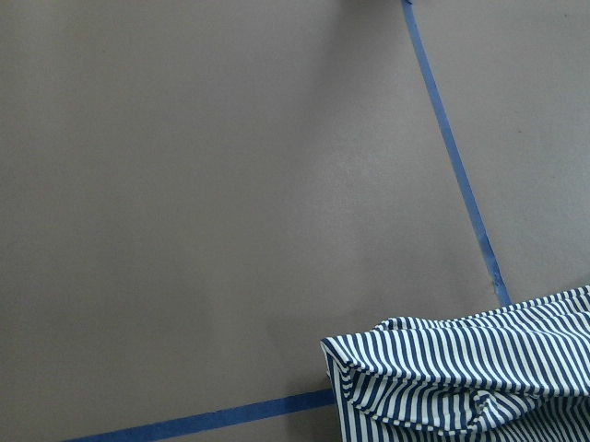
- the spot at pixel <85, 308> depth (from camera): 28 centimetres
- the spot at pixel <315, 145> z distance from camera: 35 centimetres
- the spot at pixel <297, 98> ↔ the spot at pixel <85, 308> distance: 23 centimetres
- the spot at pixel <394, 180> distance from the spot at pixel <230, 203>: 13 centimetres
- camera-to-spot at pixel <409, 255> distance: 33 centimetres
